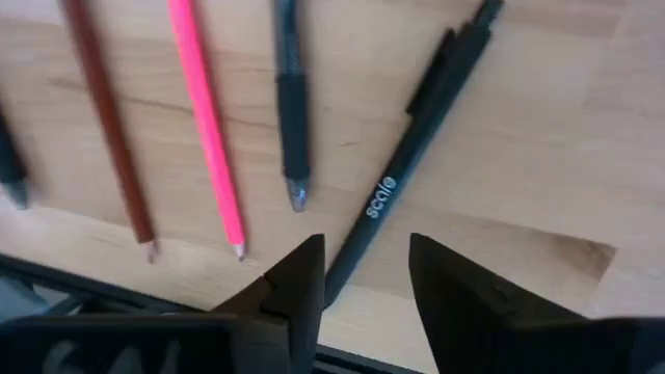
the point at [474, 81] or the point at [42, 161] nearer camera ... point at [474, 81]
distance from the point at [526, 287] to the point at [42, 161] (mm) ... 226
depth to the point at [289, 236] (mm) ... 146
the point at [344, 250] observed depth (mm) ... 138
the point at [526, 287] camera distance (mm) ... 131
distance between the point at [470, 232] and the point at [474, 81] (mm) ... 55
